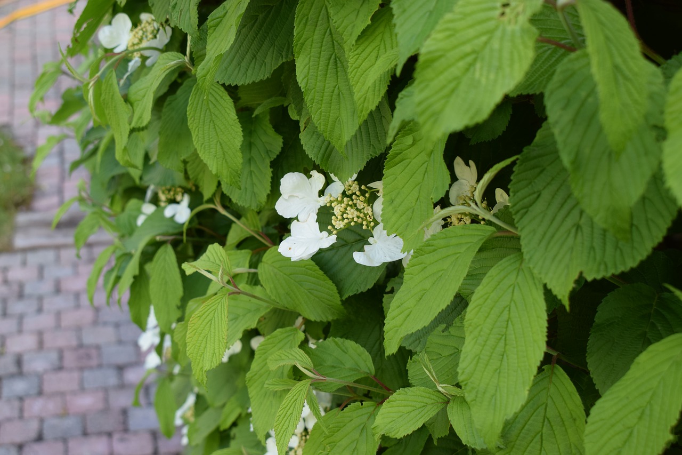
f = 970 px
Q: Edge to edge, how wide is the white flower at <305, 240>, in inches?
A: about 1.2 in
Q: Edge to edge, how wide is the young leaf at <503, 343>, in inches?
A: about 1.4 in
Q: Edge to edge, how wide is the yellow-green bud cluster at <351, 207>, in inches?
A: about 1.2 in
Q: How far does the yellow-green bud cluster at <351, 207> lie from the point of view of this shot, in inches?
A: about 22.3 in
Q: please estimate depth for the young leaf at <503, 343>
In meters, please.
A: about 0.445 m
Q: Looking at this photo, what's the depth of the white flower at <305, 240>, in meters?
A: about 0.564 m
